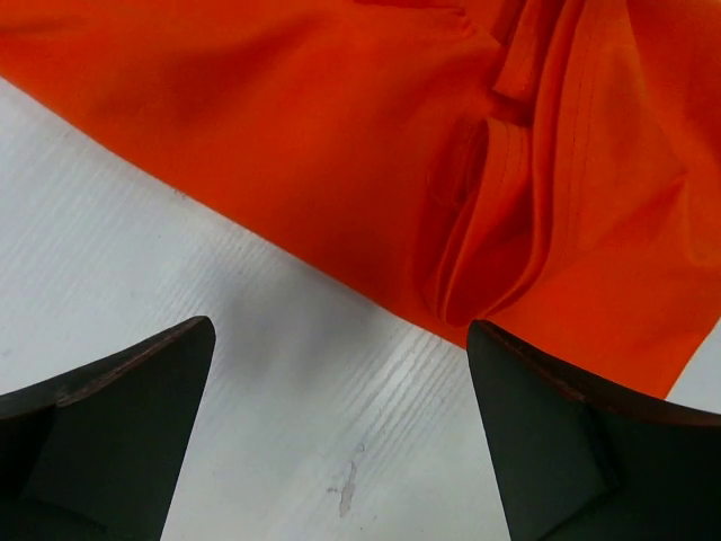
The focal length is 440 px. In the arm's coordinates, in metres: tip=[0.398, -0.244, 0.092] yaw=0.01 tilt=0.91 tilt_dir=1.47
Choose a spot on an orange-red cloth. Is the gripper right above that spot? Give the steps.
Orange-red cloth: at (499, 160)
Going straight down, the gripper lands at: (326, 315)
Gap right in the picture: about 0.070 m
Gap up in the picture: about 0.066 m
Picture right, in the arm's axes = (cos(yaw), sin(yaw)) = (cos(0.01), sin(0.01)) = (1.000, 0.010)
Picture up, in the arm's axes = (-sin(yaw), cos(yaw)) = (-0.010, 1.000)
Move = gap right * picture right + gap up * picture up = 0.070 * (1.000, 0.010) + 0.066 * (-0.010, 1.000) = (0.069, 0.067) m
Target = tip + move = (0.398, -0.244) + (0.069, 0.067) = (0.467, -0.177) m
Distance to move = sqrt(0.069^2 + 0.067^2) = 0.096 m
Lined up (within 0.02 m)? 0.096 >= 0.02, so no
